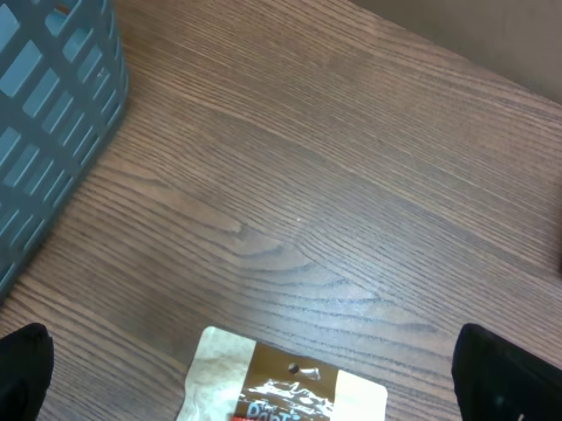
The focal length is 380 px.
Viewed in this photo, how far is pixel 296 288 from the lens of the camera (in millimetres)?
323

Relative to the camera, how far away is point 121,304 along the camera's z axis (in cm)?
29.9

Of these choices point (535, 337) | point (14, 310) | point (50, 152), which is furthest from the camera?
point (535, 337)

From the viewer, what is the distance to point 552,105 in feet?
1.299

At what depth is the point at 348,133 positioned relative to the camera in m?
0.360

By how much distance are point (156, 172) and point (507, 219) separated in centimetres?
32.0

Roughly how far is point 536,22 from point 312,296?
0.299 m

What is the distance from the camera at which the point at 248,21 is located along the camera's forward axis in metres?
0.371

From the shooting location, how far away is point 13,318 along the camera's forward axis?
285 mm

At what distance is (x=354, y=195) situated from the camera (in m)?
0.347

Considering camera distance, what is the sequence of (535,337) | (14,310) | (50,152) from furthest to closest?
(535,337), (14,310), (50,152)

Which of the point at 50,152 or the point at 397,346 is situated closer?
the point at 50,152

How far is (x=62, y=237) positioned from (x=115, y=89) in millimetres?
131

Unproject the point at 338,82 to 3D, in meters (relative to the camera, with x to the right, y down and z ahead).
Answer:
(0.055, -0.123, 0.370)

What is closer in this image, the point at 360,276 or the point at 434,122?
the point at 360,276

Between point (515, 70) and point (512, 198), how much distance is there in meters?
0.126

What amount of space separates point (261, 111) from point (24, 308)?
0.262 m

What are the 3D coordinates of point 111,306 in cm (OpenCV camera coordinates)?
(-13.8, 7.9, 29.8)

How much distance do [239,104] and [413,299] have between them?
23.2cm

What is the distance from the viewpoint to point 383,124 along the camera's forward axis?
367mm

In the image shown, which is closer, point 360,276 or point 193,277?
point 193,277

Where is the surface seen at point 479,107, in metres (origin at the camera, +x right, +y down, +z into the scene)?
(0.191, -0.100, 0.385)

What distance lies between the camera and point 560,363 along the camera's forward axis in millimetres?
342
